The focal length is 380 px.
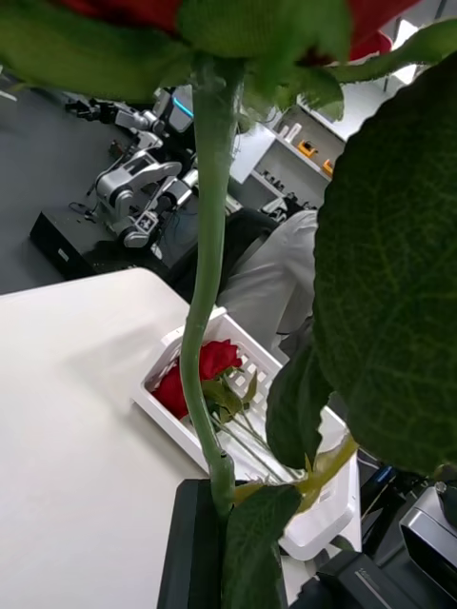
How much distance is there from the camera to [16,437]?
42.7cm

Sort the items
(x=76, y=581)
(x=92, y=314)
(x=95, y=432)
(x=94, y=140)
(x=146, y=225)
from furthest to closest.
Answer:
(x=94, y=140), (x=146, y=225), (x=92, y=314), (x=95, y=432), (x=76, y=581)

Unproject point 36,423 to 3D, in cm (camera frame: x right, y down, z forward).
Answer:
(-23.3, 14.6, 45.5)

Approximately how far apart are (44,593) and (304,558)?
33.4cm

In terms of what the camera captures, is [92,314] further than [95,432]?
Yes

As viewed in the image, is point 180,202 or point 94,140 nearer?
point 180,202

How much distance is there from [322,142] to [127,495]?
5.622 m

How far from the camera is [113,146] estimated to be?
186.22 inches

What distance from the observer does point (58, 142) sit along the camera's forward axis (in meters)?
3.851

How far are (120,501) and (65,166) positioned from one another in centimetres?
362.8

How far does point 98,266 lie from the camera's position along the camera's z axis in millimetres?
1966

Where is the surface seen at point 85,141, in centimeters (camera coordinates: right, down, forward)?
(-170.7, -198.6, 448.9)

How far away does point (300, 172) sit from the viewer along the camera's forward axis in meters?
5.528

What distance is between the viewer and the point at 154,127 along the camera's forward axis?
2064 millimetres

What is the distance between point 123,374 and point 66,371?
9.8 centimetres

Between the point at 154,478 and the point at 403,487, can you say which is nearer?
the point at 154,478

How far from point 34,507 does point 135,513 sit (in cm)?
11.7

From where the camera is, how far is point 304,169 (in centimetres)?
549.9

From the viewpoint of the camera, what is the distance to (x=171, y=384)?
1.876 ft

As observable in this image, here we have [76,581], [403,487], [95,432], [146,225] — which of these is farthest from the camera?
[146,225]

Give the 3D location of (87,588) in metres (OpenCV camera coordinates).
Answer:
(-0.135, 0.275, 0.357)

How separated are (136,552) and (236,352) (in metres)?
0.375

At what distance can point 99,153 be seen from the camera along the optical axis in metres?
4.446
